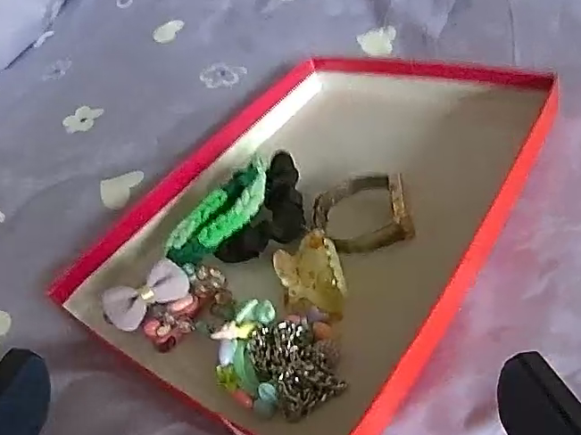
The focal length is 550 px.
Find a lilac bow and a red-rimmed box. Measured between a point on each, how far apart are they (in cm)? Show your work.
Lilac bow: at (166, 286), depth ≈ 28.5 cm
Red-rimmed box: at (463, 129), depth ≈ 34.4 cm
Offset in the image plane ≈ 20.4 cm
Depth offset = 34.4 − 28.5 = 5.9 cm
Straight-line distance = √(offset in the image plane² + depth offset²) = √(20.4² + 5.9²) = 21.2 cm
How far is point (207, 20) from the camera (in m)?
0.582
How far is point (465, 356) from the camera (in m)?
0.220
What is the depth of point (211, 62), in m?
0.517
